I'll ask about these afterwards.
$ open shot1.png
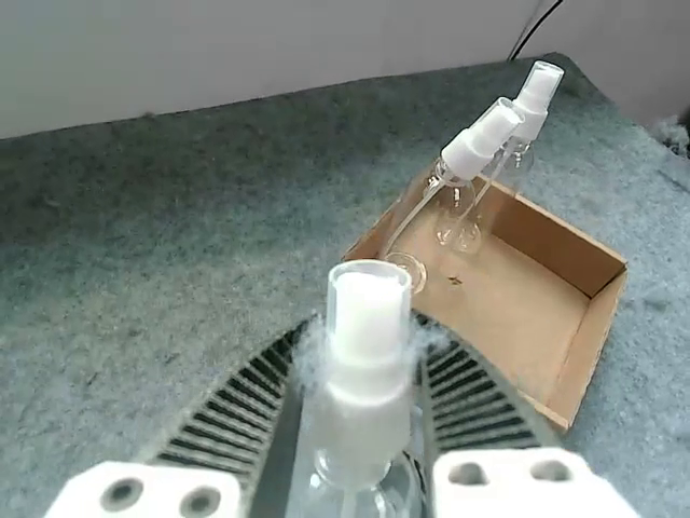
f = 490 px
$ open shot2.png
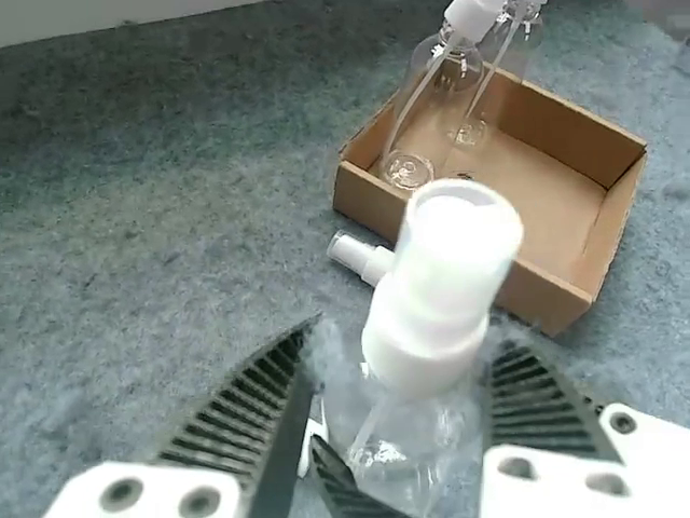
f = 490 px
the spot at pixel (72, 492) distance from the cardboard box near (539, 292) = 236 millimeters
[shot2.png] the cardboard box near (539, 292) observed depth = 259 millimeters
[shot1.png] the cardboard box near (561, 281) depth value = 377 millimeters
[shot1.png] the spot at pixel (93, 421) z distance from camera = 252 millimeters
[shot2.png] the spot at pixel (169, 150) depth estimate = 311 millimeters
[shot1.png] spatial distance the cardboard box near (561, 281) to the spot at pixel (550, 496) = 337 millimeters
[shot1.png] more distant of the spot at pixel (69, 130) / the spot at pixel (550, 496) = the spot at pixel (69, 130)
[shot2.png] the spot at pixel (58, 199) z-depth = 279 millimeters
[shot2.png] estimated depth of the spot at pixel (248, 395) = 102 millimeters
